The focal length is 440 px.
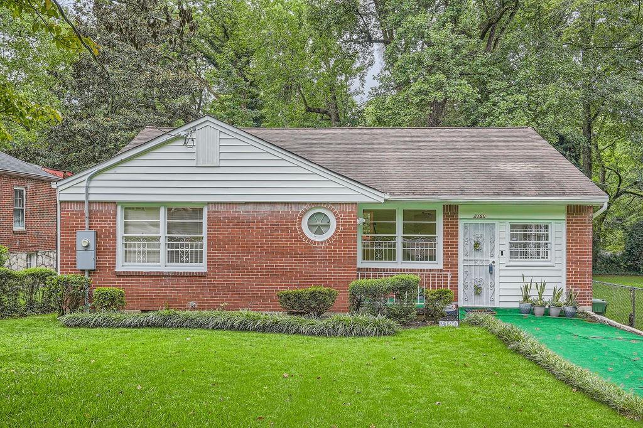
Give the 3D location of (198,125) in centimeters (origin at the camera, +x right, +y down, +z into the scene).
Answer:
(-280, -203, 997)

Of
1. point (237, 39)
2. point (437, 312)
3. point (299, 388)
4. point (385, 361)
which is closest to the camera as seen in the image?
point (299, 388)

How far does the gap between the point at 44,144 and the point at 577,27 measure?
27.6 metres

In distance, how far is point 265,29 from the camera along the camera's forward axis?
25078 mm

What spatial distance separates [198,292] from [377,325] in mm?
4247

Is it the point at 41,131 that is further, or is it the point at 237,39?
the point at 237,39

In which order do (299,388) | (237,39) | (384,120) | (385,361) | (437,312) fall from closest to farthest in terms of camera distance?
(299,388)
(385,361)
(437,312)
(384,120)
(237,39)

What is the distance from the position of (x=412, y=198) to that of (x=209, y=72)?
1915 cm

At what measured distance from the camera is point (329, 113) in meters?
27.5

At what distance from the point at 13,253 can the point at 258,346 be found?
16.6m

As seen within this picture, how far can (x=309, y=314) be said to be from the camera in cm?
907

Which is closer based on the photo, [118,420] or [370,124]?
[118,420]

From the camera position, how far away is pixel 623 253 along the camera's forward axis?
930 inches

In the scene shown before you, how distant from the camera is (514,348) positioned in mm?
7145

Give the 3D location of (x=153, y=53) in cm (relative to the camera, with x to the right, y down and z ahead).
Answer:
(-828, -791, 2155)

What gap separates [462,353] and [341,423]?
3.12 meters

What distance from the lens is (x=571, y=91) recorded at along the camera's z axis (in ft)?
64.8

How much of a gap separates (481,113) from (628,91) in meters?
6.51

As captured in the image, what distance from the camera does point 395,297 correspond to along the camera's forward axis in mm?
9281

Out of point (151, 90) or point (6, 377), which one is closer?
point (6, 377)

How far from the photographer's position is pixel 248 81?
26.5 m

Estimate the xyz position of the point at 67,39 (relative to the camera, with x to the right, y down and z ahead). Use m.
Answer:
(-3.11, -2.14, 5.35)

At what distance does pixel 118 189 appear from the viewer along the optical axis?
996 cm
